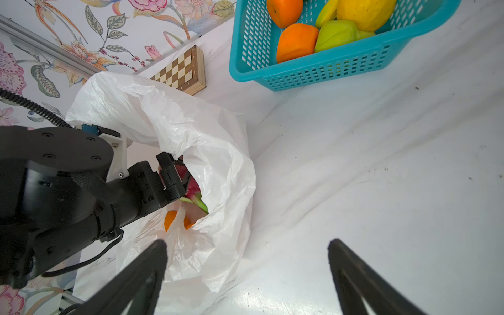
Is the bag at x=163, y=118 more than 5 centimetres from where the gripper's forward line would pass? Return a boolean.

True

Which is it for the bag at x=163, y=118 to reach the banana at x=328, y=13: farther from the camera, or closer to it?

Farther.

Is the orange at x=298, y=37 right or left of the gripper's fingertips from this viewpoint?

Right.

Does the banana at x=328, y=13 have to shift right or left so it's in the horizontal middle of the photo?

Left.

